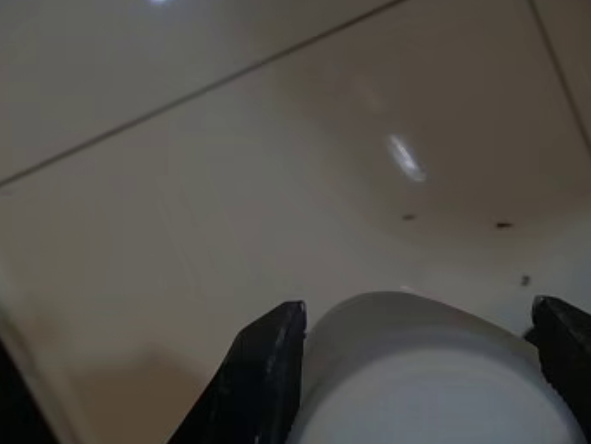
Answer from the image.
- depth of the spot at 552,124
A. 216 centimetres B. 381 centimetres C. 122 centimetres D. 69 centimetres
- D
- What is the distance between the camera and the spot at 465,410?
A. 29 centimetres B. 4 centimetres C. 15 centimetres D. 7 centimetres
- D
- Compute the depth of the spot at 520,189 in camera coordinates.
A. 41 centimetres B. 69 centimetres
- B
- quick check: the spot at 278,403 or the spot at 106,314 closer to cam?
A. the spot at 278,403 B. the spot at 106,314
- A
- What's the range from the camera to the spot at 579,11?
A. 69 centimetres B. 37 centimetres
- A
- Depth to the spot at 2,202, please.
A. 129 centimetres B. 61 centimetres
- B
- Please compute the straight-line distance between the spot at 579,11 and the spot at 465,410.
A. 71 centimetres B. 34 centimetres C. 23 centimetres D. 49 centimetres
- A
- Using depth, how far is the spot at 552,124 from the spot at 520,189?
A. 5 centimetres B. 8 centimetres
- B
